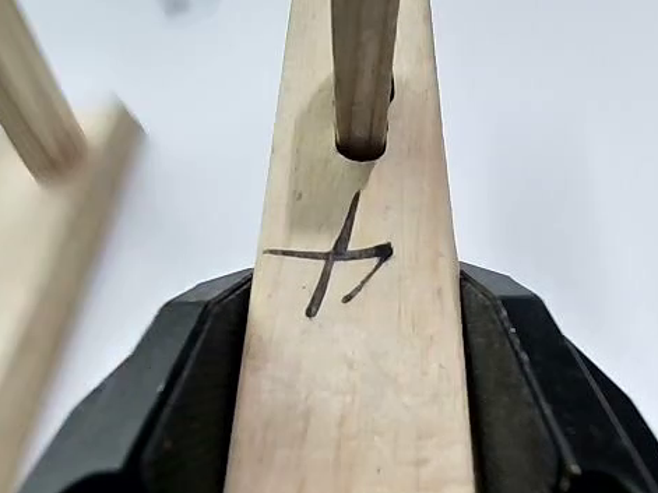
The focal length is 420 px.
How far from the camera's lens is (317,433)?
70 mm

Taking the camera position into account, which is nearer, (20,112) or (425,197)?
(425,197)

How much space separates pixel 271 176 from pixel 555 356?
69mm

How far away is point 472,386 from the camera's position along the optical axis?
0.077 metres

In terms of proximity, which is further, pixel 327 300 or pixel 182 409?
pixel 327 300

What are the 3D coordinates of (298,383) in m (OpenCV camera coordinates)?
(-0.005, 0.024, 0.075)

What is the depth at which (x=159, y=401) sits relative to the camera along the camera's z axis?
0.058m

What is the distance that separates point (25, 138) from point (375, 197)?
0.743 feet

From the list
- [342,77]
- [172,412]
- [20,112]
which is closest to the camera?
[172,412]

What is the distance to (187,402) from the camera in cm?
6.3

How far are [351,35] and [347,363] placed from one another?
0.184ft

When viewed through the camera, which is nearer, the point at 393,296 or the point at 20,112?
the point at 393,296

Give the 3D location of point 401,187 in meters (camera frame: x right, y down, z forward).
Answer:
(0.016, -0.013, 0.092)

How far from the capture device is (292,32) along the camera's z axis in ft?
0.388

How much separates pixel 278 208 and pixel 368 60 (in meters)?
0.036

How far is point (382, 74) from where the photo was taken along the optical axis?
0.254 ft

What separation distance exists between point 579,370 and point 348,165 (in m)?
0.061

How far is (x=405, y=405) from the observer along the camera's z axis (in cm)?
7.2

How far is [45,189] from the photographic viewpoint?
0.813 ft

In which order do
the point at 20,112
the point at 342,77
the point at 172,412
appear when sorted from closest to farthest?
the point at 172,412 < the point at 342,77 < the point at 20,112

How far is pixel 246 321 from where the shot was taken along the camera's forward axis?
0.085 m

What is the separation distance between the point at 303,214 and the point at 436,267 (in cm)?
3.1

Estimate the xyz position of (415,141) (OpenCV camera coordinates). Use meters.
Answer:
(0.020, -0.024, 0.096)
